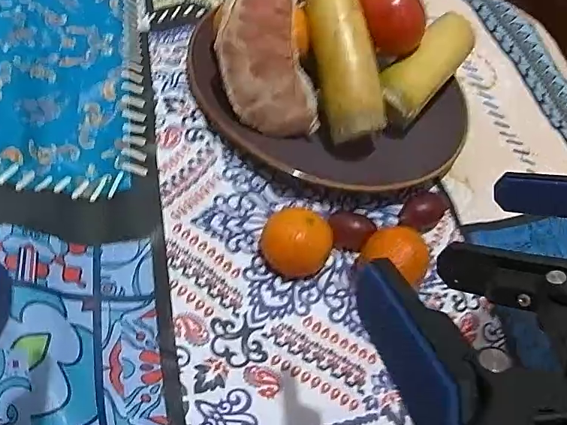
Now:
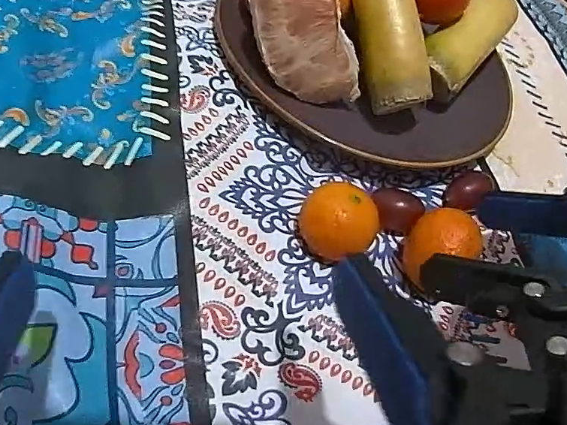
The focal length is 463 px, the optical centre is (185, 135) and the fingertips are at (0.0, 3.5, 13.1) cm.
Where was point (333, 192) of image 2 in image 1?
[290, 216]
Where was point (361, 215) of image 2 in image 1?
[315, 236]
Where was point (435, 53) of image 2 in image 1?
[390, 85]
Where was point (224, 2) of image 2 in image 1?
[197, 46]
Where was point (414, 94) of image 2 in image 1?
[367, 125]
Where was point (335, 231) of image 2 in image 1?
[292, 250]
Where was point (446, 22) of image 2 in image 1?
[403, 54]
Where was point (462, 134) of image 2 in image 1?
[418, 158]
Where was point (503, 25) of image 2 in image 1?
[458, 54]
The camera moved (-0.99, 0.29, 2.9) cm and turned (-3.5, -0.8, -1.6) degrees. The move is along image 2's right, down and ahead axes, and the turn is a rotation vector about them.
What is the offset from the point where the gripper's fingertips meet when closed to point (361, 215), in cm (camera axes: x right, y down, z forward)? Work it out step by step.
In image 1: (315, 236)
Lens distortion: too large to triangulate
Estimated depth ≈ 17.1 cm
Right of the camera ≈ 6.9 cm
Down from the camera ≈ 3.2 cm
From the fingertips = (right, down, depth) - fingertips = (6.9, 3.2, 17.1) - (0.0, 3.5, 13.1) = (6.9, -0.3, 4.0) cm
Between the fingers? no
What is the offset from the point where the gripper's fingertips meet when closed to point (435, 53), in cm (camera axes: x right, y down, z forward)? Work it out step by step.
In image 1: (390, 85)
Lens distortion: too large to triangulate
Estimated depth ≈ 22.6 cm
Right of the camera ≈ 13.8 cm
Down from the camera ≈ -4.5 cm
From the fingertips = (right, down, depth) - fingertips = (13.8, -4.5, 22.6) - (0.0, 3.5, 13.1) = (13.8, -8.0, 9.5) cm
Between the fingers? no
